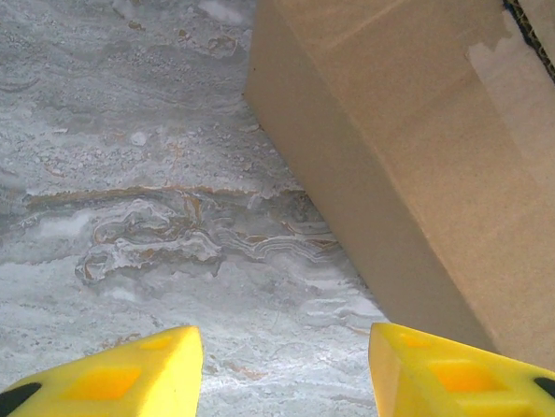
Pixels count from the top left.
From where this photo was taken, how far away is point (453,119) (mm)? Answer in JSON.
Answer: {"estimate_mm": 126}
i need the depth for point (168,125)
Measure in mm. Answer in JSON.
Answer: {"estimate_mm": 272}
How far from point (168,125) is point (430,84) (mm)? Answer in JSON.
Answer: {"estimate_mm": 200}
